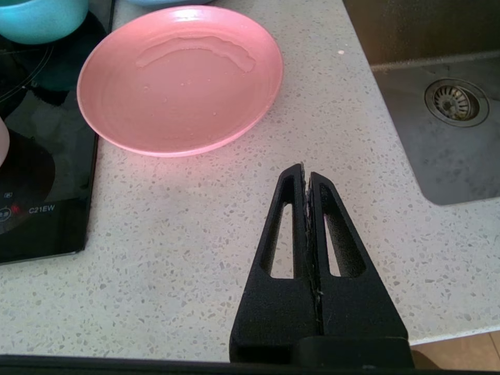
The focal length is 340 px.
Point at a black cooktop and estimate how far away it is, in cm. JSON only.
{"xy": [14, 209], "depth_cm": 29.6}
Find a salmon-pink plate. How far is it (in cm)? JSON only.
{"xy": [180, 77], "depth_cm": 36.8}
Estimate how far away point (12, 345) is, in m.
0.246
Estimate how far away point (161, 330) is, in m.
0.249
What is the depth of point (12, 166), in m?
0.318
